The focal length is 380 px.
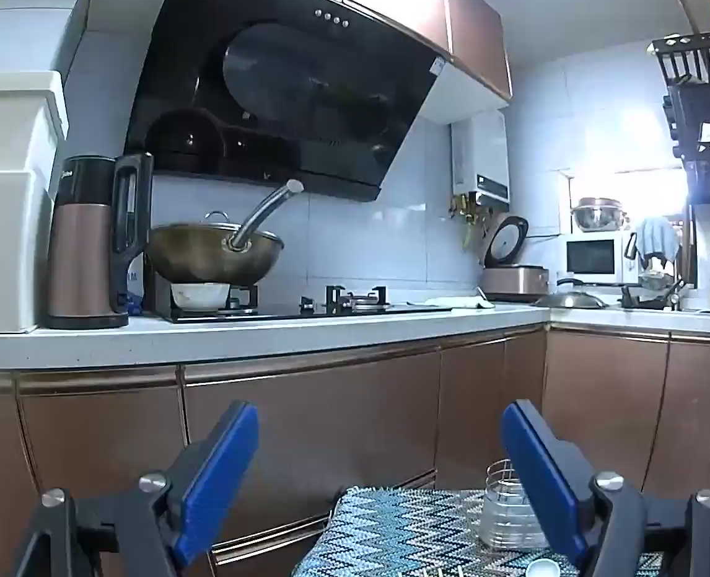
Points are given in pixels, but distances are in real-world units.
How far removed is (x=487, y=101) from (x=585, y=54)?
2.797 feet

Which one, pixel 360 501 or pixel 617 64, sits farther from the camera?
pixel 617 64

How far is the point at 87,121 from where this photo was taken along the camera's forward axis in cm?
83.7

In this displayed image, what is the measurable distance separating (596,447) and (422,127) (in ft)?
5.005

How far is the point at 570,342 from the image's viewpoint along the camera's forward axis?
1.151 metres

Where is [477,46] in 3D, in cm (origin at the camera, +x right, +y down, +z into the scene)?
(46.8, -96.9, 123.3)

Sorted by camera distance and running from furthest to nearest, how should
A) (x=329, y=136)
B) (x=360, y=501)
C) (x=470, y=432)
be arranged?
(x=329, y=136) > (x=470, y=432) > (x=360, y=501)

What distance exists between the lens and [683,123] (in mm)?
844

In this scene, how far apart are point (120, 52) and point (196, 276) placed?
0.855m

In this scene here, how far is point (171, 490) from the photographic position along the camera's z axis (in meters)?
0.079

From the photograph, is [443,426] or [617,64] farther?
[617,64]

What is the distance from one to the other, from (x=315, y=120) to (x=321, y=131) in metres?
0.049

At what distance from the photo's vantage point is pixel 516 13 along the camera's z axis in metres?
1.354

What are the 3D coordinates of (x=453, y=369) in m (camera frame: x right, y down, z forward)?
(0.238, 0.196, 0.886)

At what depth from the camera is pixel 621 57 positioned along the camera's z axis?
4.415 feet

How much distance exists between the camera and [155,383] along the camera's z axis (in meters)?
0.479

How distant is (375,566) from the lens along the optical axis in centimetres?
45.5

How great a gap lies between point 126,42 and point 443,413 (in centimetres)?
145.6

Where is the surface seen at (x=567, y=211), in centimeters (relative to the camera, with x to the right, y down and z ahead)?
(107.1, -40.0, 168.8)

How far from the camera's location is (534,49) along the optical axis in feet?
5.348

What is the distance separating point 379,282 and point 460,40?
1.004 m

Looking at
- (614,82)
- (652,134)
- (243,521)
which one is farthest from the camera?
(614,82)
